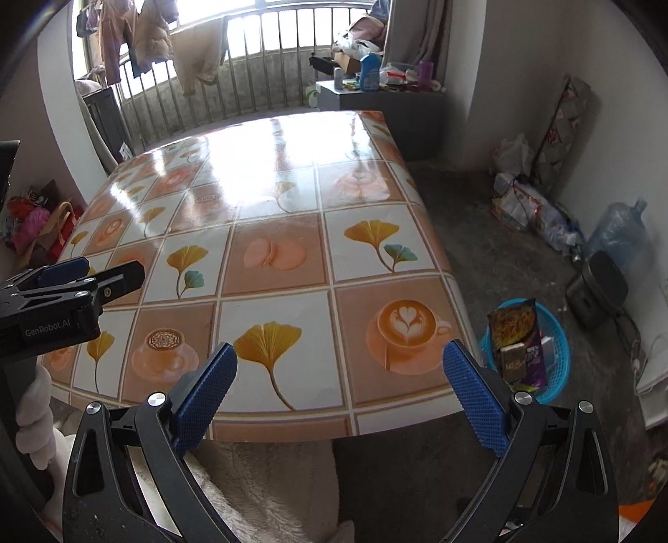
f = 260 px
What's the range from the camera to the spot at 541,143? It's roughly 0.944 m from the lens.
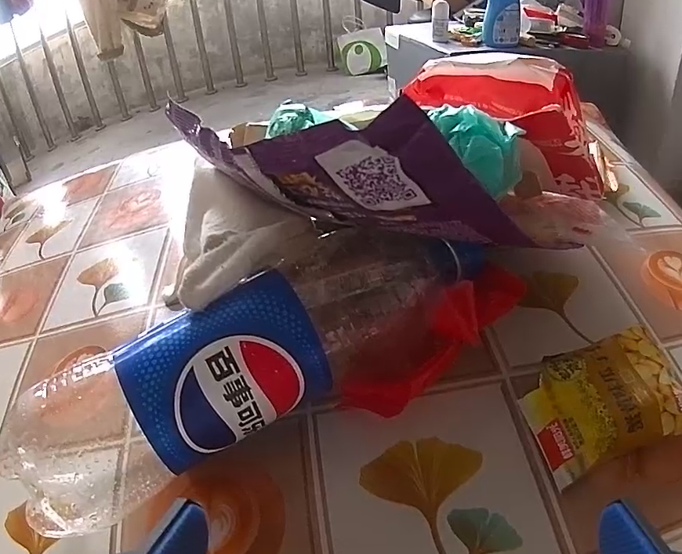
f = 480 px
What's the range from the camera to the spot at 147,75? It's roughly 2.072 m from the lens.
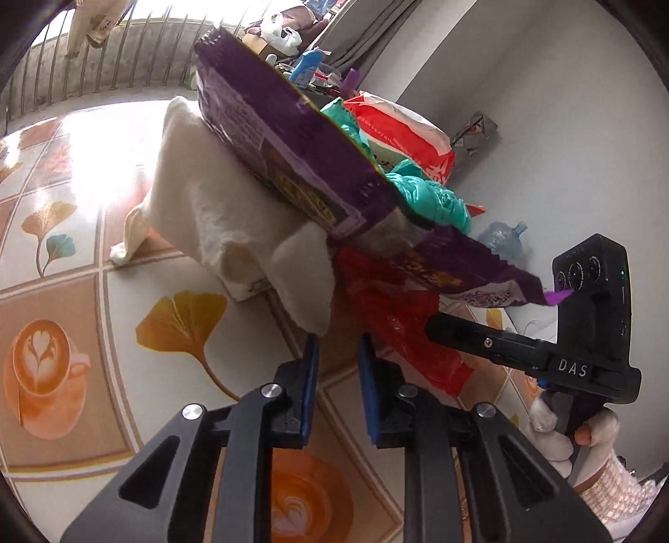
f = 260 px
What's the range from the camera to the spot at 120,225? It's roughly 0.118 m from the lens.
